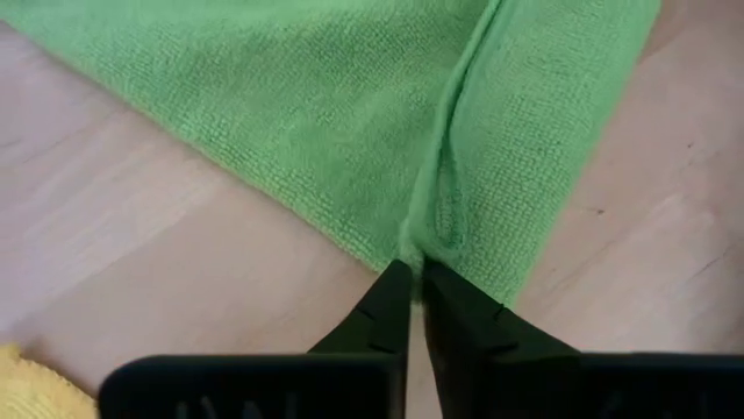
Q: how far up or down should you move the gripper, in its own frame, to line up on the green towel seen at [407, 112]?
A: 1.7 inches up
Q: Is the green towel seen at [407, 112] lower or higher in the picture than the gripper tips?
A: higher
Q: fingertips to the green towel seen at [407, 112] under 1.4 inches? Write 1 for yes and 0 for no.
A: 0
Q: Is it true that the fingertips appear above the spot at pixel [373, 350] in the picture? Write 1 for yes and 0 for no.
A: 1
